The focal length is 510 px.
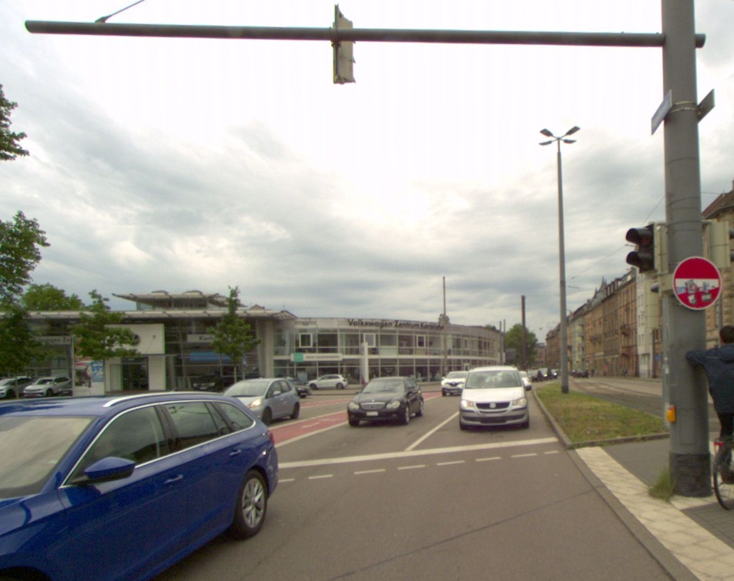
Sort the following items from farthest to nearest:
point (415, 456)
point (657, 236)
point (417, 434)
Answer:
point (417, 434) → point (415, 456) → point (657, 236)

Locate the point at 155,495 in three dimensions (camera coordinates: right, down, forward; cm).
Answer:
(-146, 145, 372)

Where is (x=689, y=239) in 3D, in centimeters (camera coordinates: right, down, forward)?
(3451, -569, 5165)

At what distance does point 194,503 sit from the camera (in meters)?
4.11

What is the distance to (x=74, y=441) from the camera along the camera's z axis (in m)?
3.62

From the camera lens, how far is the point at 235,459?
16.2 feet

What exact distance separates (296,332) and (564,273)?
32.5 meters

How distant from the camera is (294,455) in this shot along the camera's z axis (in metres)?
10.7

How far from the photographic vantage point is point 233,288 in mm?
31547

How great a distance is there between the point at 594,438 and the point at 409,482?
4.77m

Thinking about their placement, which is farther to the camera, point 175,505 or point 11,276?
point 11,276

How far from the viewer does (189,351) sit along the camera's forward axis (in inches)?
2475

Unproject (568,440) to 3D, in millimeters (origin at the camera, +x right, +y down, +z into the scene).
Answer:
(4010, 2927, 9410)

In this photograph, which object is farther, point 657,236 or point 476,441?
point 476,441

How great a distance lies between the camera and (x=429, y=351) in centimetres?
5856

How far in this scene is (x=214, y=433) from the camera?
489cm

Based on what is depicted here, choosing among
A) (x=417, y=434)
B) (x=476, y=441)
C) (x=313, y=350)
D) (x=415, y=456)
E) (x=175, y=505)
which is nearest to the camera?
(x=175, y=505)

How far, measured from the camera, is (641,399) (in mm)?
21706

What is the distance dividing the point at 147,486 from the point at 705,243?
184ft

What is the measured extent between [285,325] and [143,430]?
166 ft

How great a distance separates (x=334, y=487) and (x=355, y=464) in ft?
6.02

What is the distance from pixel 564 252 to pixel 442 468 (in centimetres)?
2207

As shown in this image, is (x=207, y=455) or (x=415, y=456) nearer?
(x=207, y=455)
